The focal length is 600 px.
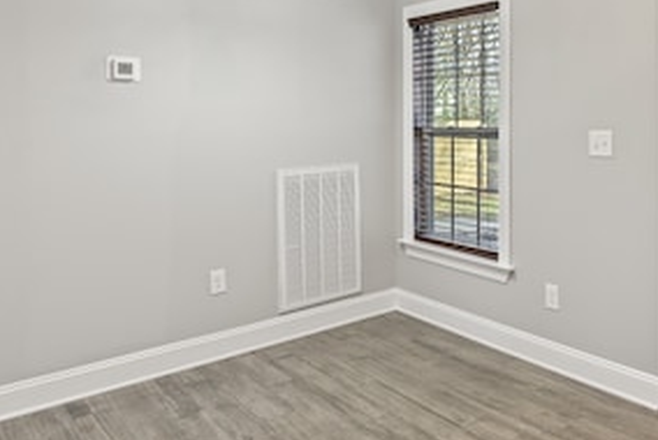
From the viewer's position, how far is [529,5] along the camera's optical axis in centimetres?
301

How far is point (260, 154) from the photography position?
367 centimetres

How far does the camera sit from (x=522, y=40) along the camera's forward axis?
3.09 meters

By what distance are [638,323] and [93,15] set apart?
9.86 ft

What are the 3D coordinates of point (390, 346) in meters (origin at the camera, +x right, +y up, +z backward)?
(0.39, -0.70, -3.68)

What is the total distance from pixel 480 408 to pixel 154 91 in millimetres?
2260

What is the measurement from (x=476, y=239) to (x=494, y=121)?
74 centimetres

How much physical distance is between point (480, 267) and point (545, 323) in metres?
0.51

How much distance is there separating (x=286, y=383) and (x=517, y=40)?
7.11 feet

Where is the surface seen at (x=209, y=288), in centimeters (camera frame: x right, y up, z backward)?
(-62, -34, -364)

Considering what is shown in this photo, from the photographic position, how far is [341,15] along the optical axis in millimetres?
3785

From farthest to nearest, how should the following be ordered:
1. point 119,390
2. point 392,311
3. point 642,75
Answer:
point 392,311, point 119,390, point 642,75

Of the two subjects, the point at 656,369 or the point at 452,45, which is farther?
the point at 452,45

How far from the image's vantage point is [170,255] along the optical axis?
3504 mm

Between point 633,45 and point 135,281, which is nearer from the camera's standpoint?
point 633,45

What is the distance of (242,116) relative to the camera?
3578 mm

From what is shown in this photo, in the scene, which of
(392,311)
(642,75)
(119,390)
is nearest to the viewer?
(642,75)

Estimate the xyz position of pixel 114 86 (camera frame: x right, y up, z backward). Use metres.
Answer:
(-1.05, 0.69, -3.22)

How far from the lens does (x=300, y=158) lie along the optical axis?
380 cm

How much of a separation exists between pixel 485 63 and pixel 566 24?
0.69m

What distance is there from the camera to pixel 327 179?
3.90m

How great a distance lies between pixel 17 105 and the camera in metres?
3.02
